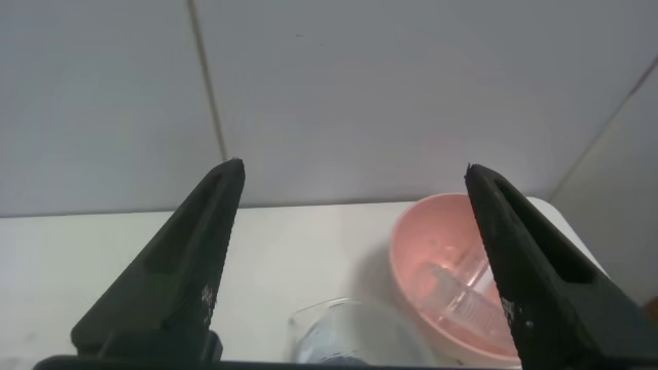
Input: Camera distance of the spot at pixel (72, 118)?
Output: 29.1 centimeters
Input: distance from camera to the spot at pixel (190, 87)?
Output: 28.2 centimeters
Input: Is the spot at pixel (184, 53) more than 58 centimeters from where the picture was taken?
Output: no
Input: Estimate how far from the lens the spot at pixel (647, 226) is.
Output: 49.9 centimeters
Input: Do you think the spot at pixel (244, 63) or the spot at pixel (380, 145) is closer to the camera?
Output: the spot at pixel (244, 63)
